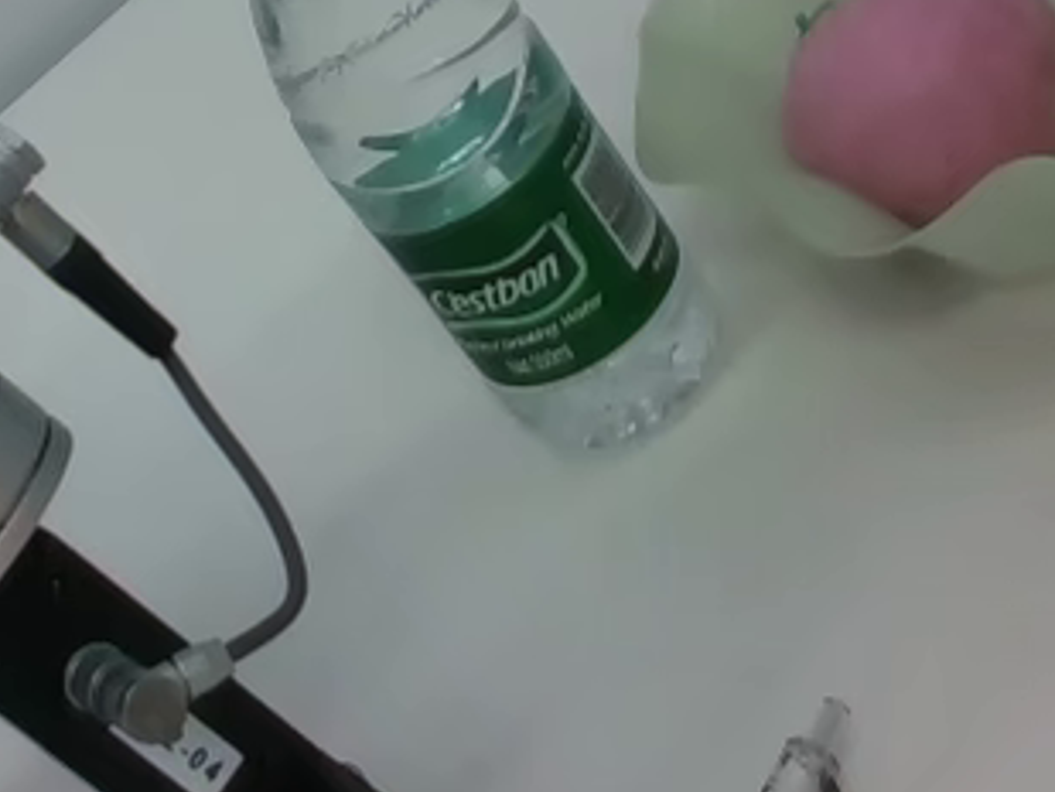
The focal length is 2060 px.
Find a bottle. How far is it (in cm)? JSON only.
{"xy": [431, 104], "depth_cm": 45.3}
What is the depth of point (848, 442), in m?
0.462
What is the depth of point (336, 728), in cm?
49.0
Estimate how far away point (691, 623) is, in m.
0.450
